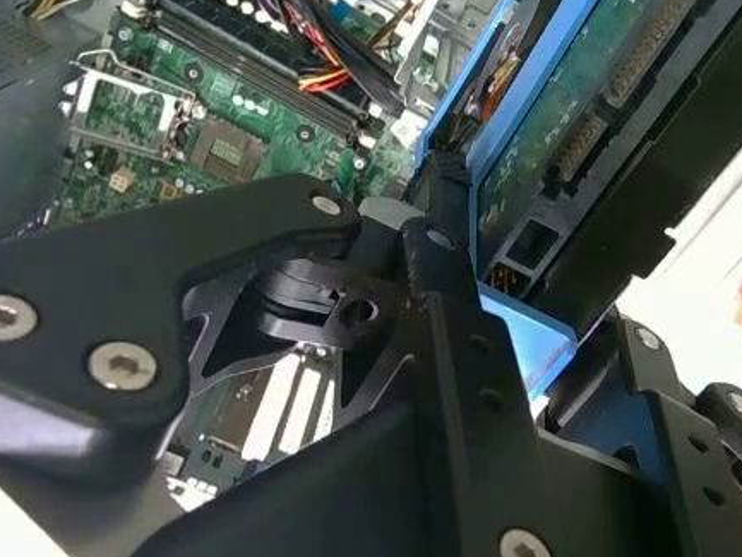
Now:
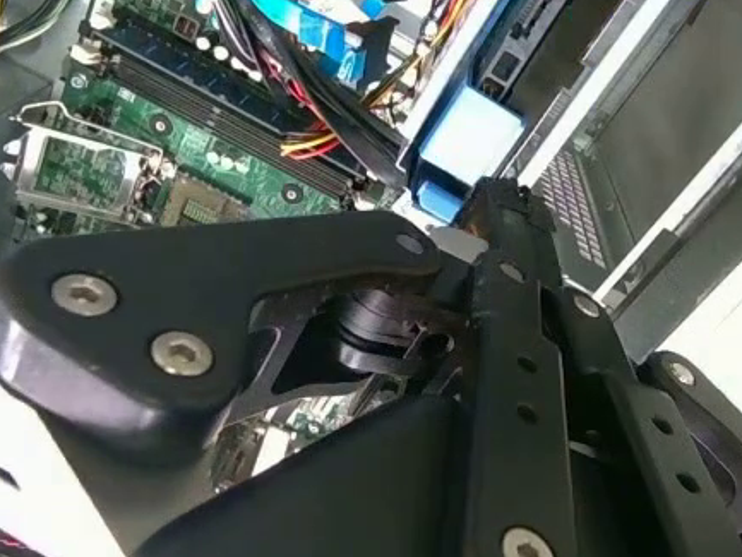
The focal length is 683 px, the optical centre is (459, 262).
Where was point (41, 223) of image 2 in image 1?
[89, 160]
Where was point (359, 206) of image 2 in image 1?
[363, 142]
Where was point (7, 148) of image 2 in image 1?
[66, 88]
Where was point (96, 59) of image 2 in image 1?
[142, 13]
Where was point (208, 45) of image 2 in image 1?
[236, 1]
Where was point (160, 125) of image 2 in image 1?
[193, 73]
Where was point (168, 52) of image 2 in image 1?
[203, 6]
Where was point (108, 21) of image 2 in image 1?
out of view
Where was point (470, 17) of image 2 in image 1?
out of view
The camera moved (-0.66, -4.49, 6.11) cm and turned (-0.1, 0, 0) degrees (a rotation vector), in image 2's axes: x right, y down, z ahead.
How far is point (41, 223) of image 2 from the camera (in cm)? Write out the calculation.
Same point in image 1: (89, 160)
Lens distortion: small
Without the rotation = (89, 160) rotated by (0.1, 0, 0) degrees = (89, 159)
Disparity in y = 159 - 223 = -64 px
Pixels from centre = 159 - 262 = -103 px
Depth = (focal length · move down - pixels from centre · move ahead) / disparity = (683 · (-4.49) - (-103) · 6.11) / (-64) = (-3066.67 - (-629.33)) / (-64) = -2437.34 / (-64) = 38.1 cm
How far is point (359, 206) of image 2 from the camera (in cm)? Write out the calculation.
Same point in image 1: (363, 142)
Lens distortion: small
Without the rotation = (363, 142) rotated by (0.1, 0, 0) degrees = (363, 141)
Disparity in y = 141 - 206 = -65 px
Pixels from centre = 141 - 262 = -121 px
Depth = (focal length · move down - pixels from centre · move ahead) / disparity = (683 · (-4.49) - (-121) · 6.11) / (-65) = (-3066.67 - (-739.31)) / (-65) = -2327.36 / (-65) = 35.8 cm
